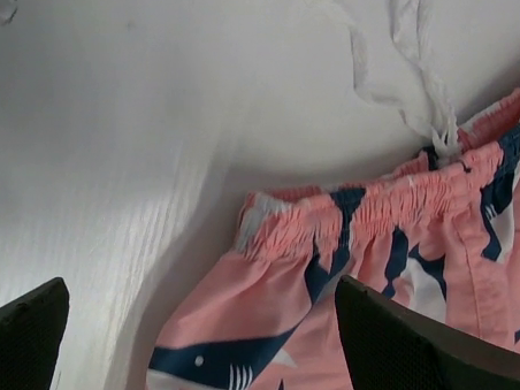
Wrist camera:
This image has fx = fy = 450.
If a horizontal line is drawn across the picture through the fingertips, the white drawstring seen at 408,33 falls above it.
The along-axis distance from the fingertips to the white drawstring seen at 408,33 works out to 127 millimetres.
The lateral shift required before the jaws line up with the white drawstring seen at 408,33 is 103 millimetres right.
